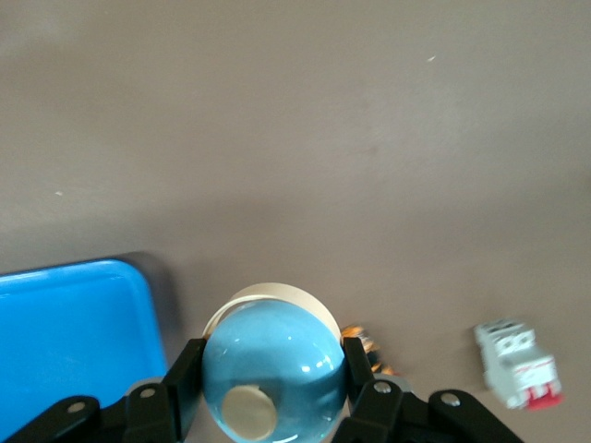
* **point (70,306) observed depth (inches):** 15
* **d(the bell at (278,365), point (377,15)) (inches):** 14
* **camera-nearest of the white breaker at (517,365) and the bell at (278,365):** bell
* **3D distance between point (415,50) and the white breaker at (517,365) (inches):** 13
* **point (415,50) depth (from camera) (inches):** 14
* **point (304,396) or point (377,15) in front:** point (304,396)
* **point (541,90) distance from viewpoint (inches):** 14
